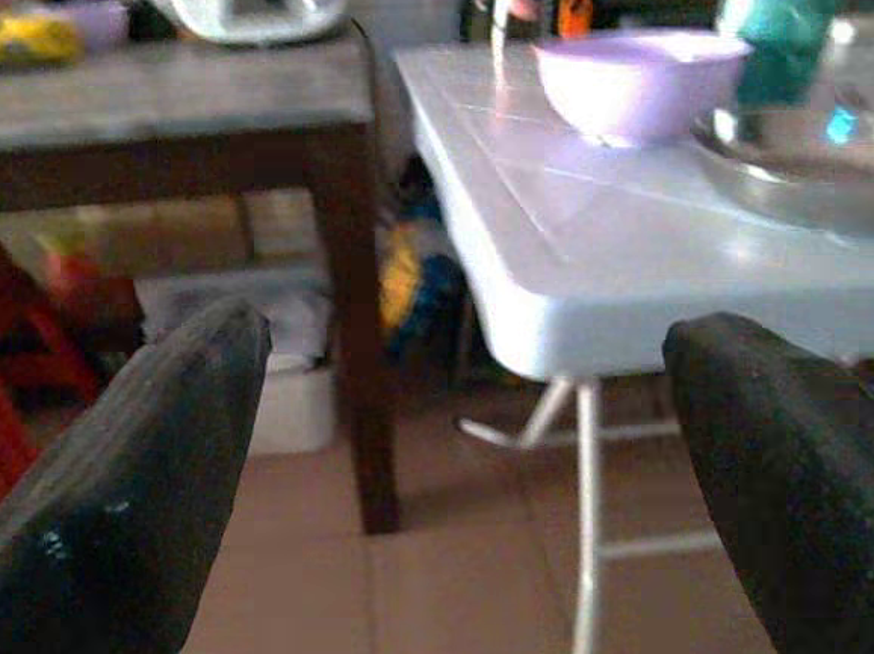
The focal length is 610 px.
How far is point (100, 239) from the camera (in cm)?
112.9
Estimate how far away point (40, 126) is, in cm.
59.5
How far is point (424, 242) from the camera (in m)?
0.964
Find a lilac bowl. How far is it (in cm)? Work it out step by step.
Position in the image: (632, 88)
Edge pixels: (548, 96), (739, 77)
Size in the image = √((739 − 548)² + (96 − 77)²) = 192 px
Actual size ≈ 11.9 cm
Depth = focal length × actual size ÷ size in the image = 610 × 11.9 ÷ 192 = 37.8 cm
